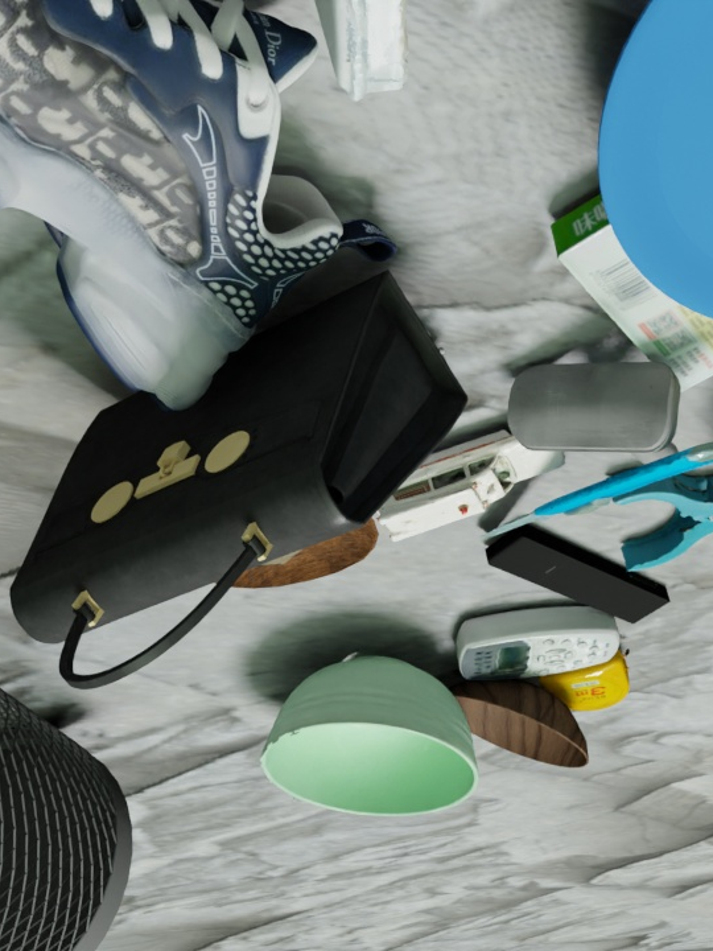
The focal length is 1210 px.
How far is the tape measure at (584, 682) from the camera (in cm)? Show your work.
Edge pixels: (538, 683), (624, 656)
True size across the line of sight ≈ 6.7 cm
Apparent size = √((624 - 538)² + (683 - 656)²) = 90 px
Distance from the camera = focal length × true size / apparent size = 1210 × 6.7 / 90 = 90.1 cm
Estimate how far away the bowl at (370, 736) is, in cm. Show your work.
Edge pixels: (261, 759), (476, 761)
True size across the line of sight ≈ 15.0 cm
Apparent size = √((476 - 261)² + (761 - 759)²) = 215 px
Distance from the camera = focal length × true size / apparent size = 1210 × 15.0 / 215 = 84.4 cm
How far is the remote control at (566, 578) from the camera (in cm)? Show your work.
Edge pixels: (495, 538), (661, 607)
True size across the line of sight ≈ 11.8 cm
Apparent size = √((661 - 495)² + (607 - 538)²) = 180 px
Distance from the camera = focal length × true size / apparent size = 1210 × 11.8 / 180 = 79.3 cm
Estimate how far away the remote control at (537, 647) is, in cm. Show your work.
Edge pixels: (455, 650), (618, 633)
True size across the line of sight ≈ 11.5 cm
Apparent size = √((618 - 455)² + (650 - 633)²) = 164 px
Distance from the camera = focal length × true size / apparent size = 1210 × 11.5 / 164 = 84.8 cm
